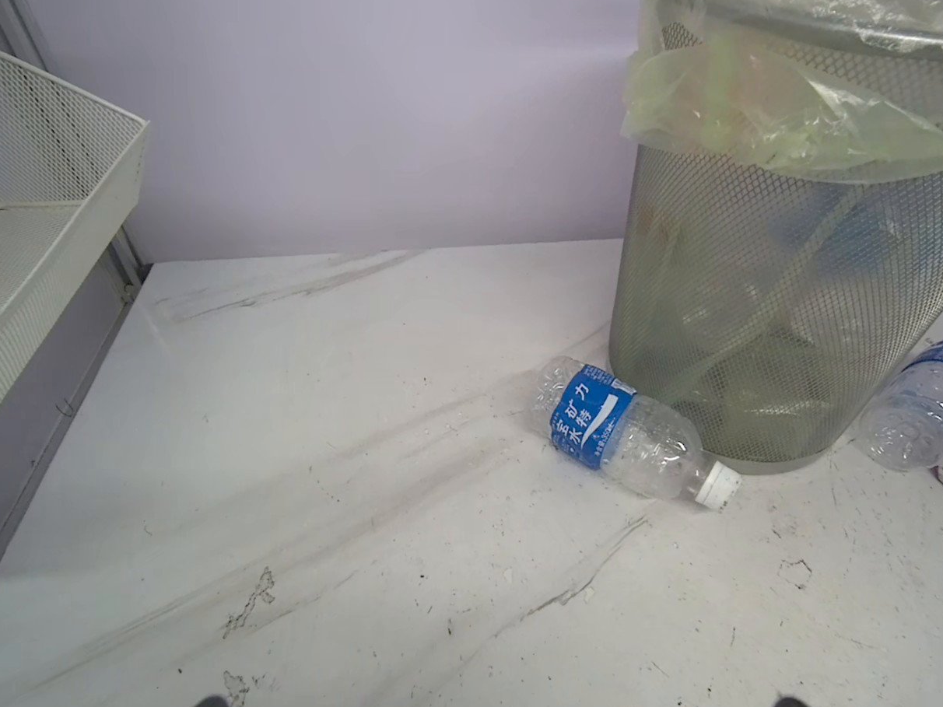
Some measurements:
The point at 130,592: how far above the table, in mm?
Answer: Approximately 0 millimeters.
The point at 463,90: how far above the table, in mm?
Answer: Approximately 151 millimeters.
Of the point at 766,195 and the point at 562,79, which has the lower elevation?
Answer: The point at 562,79.
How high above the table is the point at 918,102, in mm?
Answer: Approximately 262 millimeters.
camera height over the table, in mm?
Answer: Approximately 333 millimeters.
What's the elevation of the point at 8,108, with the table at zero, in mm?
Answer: Approximately 200 millimeters.
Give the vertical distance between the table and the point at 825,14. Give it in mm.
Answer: Approximately 285 millimeters.
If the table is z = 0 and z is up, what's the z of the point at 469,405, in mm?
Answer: Approximately 0 millimeters.
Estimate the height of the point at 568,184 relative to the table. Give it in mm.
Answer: Approximately 56 millimeters.
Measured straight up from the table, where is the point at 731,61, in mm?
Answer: Approximately 263 millimeters.
